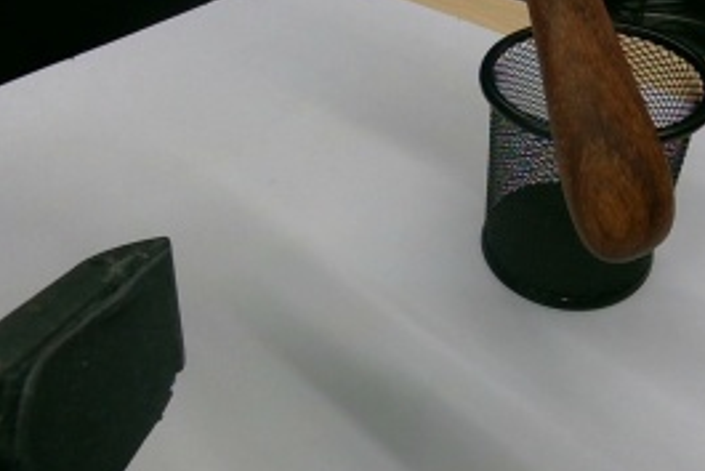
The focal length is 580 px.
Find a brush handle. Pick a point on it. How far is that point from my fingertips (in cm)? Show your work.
Where the fingertips would meet: at (454, 254), depth: about 11.2 cm
Brush handle: at (615, 174), depth: about 14.5 cm
Ahead = object depth - fingertip depth = 14.5 - 11.2 = 3.3 cm
Right of the fingertips: about 4.3 cm
Down from the fingertips: about -1.8 cm
Total distance = sqrt(ahead^2 + right^2 + down^2) = sqrt(3.3^2 + 4.3^2 + (-1.8)^2) = 5.7 cm
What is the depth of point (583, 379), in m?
0.237
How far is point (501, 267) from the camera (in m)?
0.272
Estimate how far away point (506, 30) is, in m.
0.501
